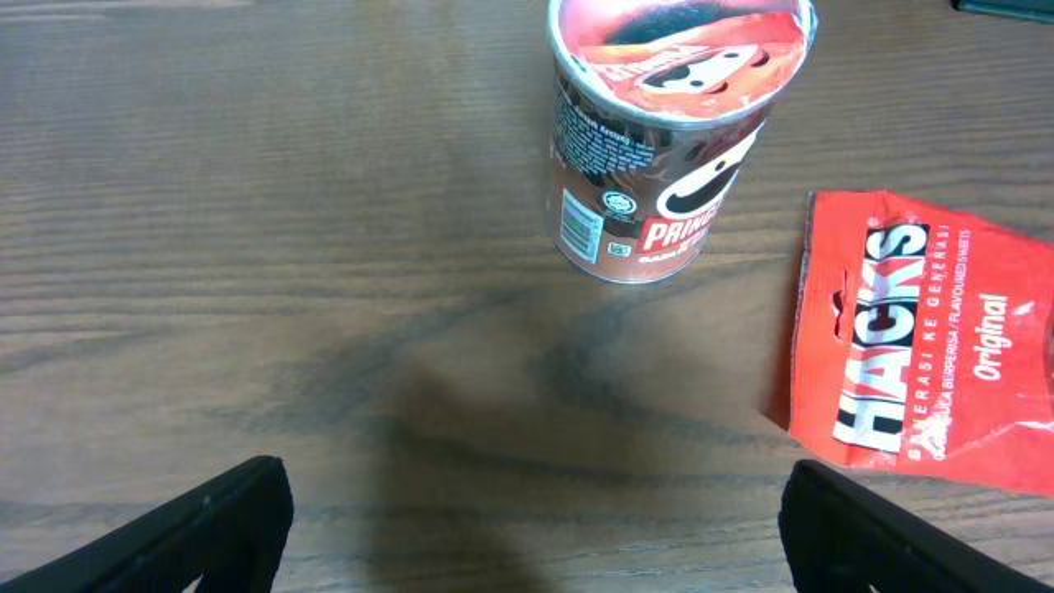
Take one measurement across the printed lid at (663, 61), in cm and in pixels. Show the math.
Real size ≈ 5.8 cm
Edges: (562, 61), (802, 61)
Apparent size = 802 − 562 = 240 px
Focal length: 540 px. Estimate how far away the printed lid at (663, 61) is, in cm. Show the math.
Distance = focal length × real size / apparent size = 540 × 5.8 / 240 = 13.1 cm
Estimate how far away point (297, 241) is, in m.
0.225
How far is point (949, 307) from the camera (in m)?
0.183
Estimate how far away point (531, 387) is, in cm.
20.0
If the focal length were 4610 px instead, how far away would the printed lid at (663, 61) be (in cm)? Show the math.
Distance = focal length × real size / apparent size = 4610 × 5.8 / 240 = 111.4 cm
